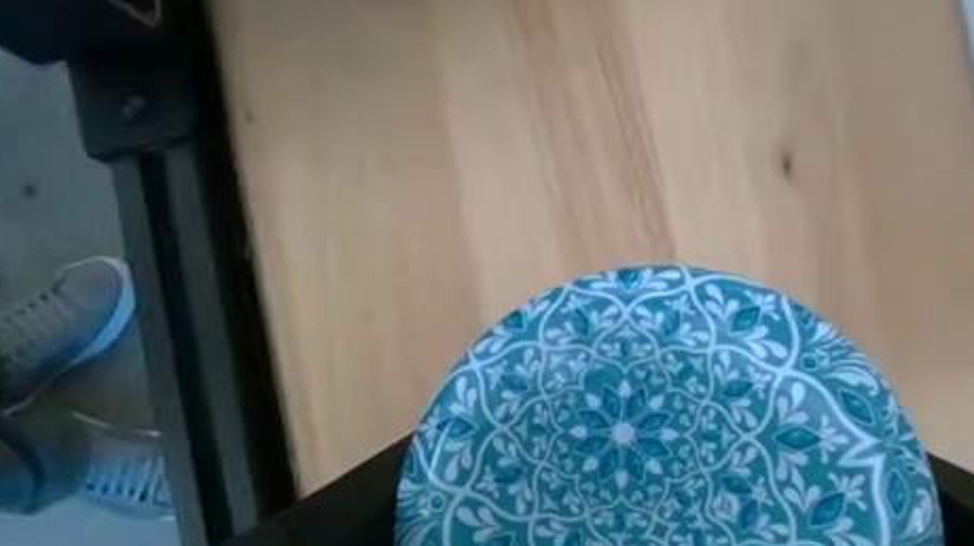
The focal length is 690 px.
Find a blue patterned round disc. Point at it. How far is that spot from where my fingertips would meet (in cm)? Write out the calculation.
Where the fingertips would meet: pixel (659, 461), depth ≈ 10.9 cm
Blue patterned round disc: pixel (672, 530), depth ≈ 7.3 cm
Ahead = object depth - fingertip depth = 7.3 - 10.9 = -3.6 cm
Right of the fingertips ≈ -0.2 cm
Down from the fingertips ≈ 0.1 cm
Total distance = √(ahead² + right² + down²) = √((-3.6)² + (-0.2)² + 0.1²) = 3.6 cm
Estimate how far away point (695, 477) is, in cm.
7.4
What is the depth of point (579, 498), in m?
0.07
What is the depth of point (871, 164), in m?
0.16
